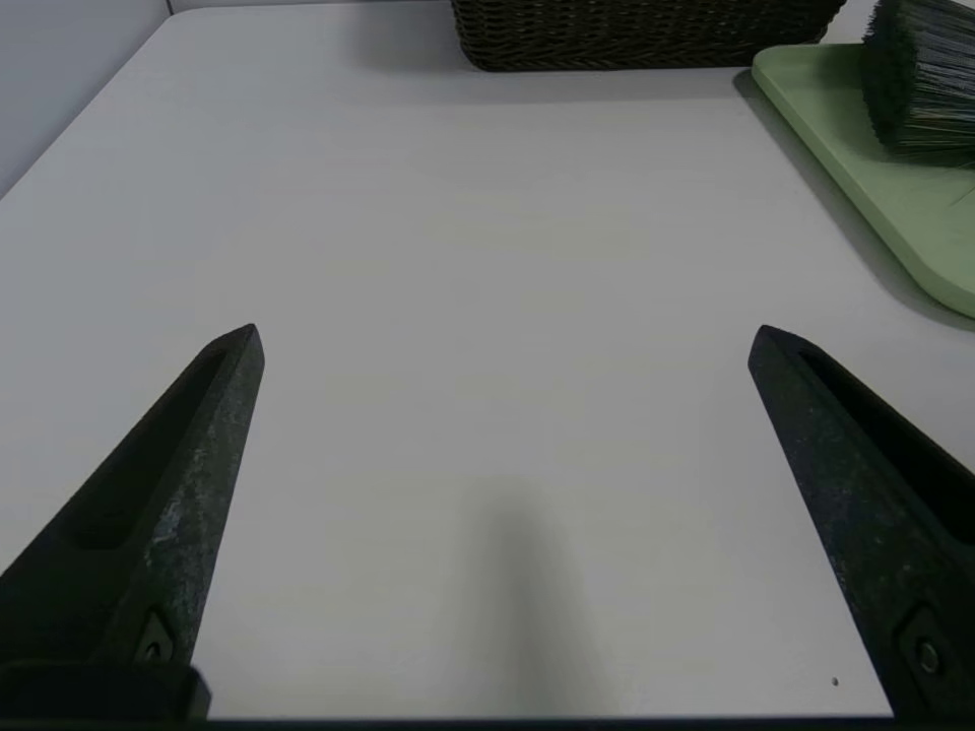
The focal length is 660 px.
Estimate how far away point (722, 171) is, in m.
0.338
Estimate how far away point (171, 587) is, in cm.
7.8
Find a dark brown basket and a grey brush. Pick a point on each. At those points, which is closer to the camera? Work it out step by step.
Dark brown basket: at (520, 34), depth: about 40.9 cm
Grey brush: at (971, 89), depth: about 30.9 cm
Depths: 30.9 < 40.9
Closer to the camera: grey brush
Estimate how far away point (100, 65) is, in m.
0.451
